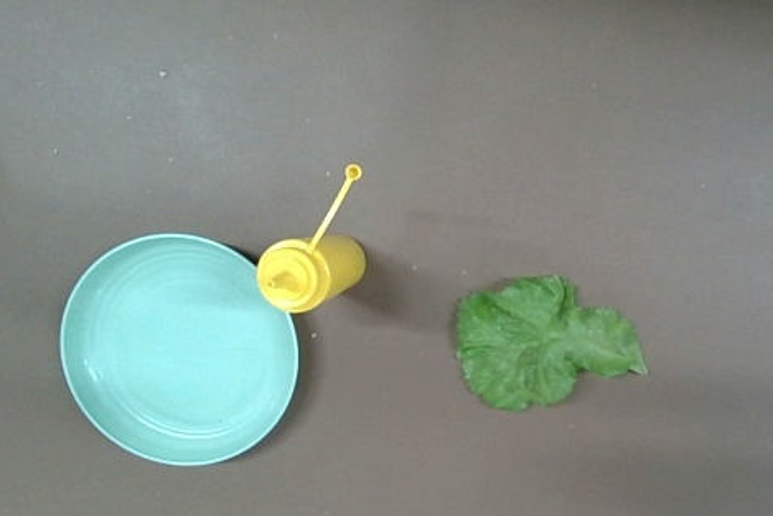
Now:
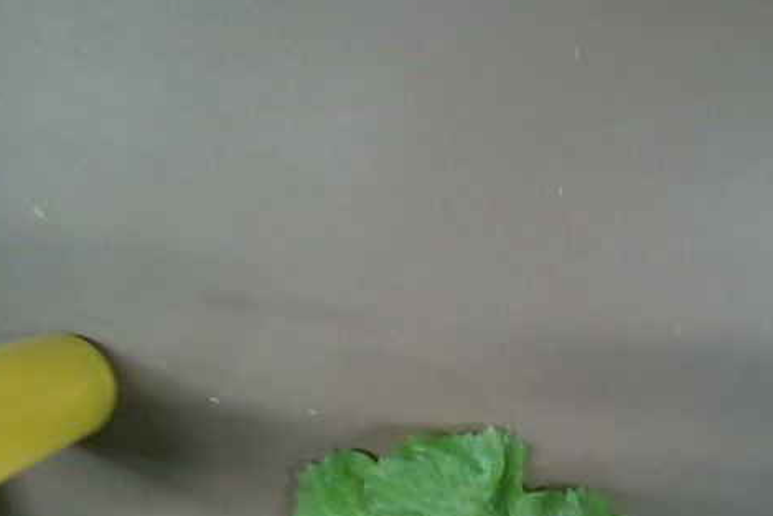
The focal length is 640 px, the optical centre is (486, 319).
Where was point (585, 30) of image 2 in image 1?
[598, 73]
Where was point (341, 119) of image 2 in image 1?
[478, 122]
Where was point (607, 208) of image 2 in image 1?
[611, 162]
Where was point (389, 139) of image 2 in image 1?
[502, 131]
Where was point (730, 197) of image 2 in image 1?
[674, 154]
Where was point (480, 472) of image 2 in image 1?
[552, 295]
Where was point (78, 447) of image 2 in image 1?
[344, 294]
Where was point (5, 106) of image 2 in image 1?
[313, 121]
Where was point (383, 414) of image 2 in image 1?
[500, 272]
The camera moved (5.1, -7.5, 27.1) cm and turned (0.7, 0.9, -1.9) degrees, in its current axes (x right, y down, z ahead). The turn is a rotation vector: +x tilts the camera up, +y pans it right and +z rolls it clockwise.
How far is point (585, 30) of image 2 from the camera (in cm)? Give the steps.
In image 1: (598, 73)
Lens distortion: small
Without the rotation = (598, 73) rotated by (-0.7, -0.9, 1.9) degrees = (595, 86)
Shift in y = 86 - 30 = 56 px
Pixels from centre = 86 - 319 = -233 px
Depth = (focal length * move down - pixels from centre * move ahead) / shift = (640 * (-7.5) - (-233) * 27.1) / 56 = (-4800 - (-6314.3)) / 56 = 1514.3 / 56 = 27.0 cm
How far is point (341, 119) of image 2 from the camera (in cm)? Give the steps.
In image 1: (478, 122)
Lens distortion: small
Without the rotation = (478, 122) rotated by (-0.7, -0.9, 1.9) degrees = (474, 130)
Shift in x = 474 - 341 = 133 px
Pixels from centre = 474 - 486 = -12 px
Depth = (focal length * move right - pixels from centre * move ahead) / shift = (640 * 5.1 - (-12) * 27.1) / 133 = (3264 - (-325.2)) / 133 = 3589.2 / 133 = 27.0 cm
